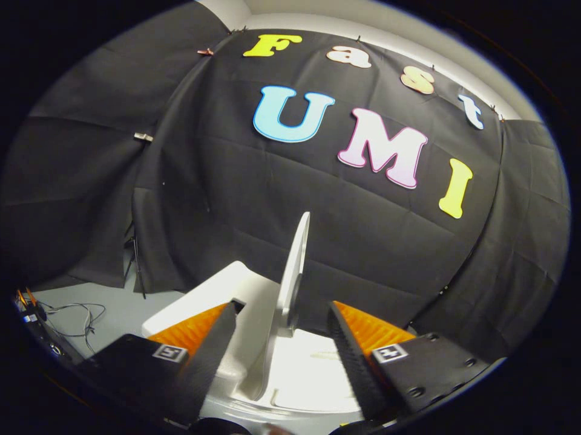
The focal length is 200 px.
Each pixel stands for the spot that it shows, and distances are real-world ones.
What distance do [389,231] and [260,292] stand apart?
1.837 feet

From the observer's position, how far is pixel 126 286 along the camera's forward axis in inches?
32.26

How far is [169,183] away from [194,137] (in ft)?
0.916

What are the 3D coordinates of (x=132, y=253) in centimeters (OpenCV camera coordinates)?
(-90.2, 22.4, 84.8)

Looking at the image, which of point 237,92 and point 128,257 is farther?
point 128,257

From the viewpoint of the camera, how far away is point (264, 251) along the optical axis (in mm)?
793

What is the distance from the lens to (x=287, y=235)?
76.9 cm

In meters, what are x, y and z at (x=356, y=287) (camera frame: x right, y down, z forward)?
(0.284, 0.340, 0.761)

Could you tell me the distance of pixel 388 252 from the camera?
725 mm

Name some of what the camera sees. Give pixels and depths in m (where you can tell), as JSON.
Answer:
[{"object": "thin stand leg", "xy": [138, 272], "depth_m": 0.829}, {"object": "white toilet lid", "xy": [295, 272]}, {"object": "grey floor", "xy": [117, 313]}]

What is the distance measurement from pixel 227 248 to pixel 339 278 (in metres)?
0.497

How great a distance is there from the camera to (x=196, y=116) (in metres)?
0.763

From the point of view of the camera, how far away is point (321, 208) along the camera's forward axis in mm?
737

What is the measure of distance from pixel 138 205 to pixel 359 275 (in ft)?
3.689

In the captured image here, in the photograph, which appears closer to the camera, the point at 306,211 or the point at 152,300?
the point at 306,211

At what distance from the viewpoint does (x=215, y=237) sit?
823 mm

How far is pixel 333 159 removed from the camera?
2.344ft

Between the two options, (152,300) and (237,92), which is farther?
(152,300)
